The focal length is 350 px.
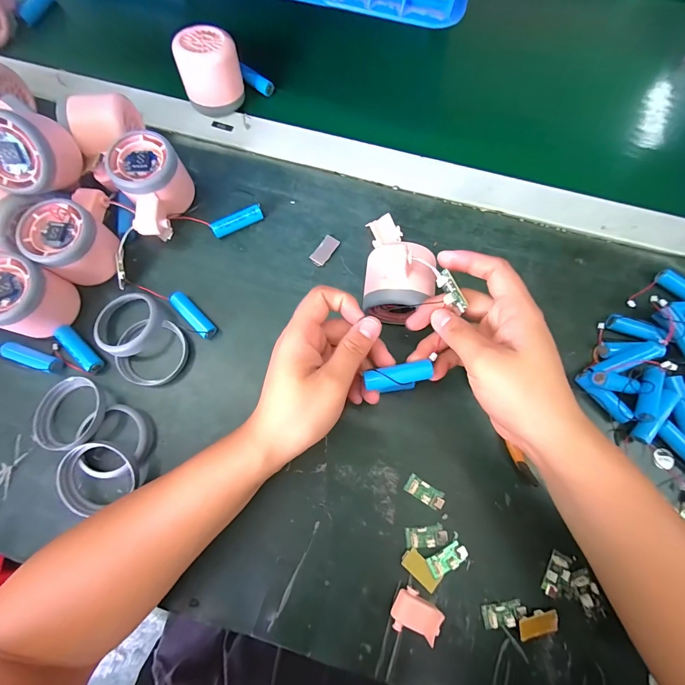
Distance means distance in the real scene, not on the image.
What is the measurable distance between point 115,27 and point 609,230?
0.64 m

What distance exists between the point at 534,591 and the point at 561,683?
59mm

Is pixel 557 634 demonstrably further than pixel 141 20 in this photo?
No

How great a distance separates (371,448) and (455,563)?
10.5cm

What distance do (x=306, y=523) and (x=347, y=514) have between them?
3.3 centimetres

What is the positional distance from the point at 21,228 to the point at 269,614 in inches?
14.12

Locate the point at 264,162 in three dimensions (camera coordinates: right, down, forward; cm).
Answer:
(-8.1, -18.6, 35.8)

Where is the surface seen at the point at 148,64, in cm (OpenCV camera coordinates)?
(-27.5, -39.4, 49.2)

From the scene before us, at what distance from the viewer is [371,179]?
358mm

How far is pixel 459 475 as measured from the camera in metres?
0.28

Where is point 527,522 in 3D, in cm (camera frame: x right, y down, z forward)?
(14.9, 14.5, 27.9)

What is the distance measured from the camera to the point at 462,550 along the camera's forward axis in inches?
10.61

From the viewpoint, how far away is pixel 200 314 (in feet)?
1.02

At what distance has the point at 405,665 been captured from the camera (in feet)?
0.83

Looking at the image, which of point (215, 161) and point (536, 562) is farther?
point (215, 161)

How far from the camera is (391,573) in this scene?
10.54 inches

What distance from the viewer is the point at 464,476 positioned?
284 millimetres

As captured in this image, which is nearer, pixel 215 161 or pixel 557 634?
pixel 557 634

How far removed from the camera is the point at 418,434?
293mm

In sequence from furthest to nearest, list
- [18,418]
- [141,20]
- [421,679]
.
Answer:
[141,20] > [18,418] > [421,679]

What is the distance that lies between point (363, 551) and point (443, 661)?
9.4 cm

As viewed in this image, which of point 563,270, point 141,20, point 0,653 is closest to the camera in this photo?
point 0,653

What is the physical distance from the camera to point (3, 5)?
0.38m
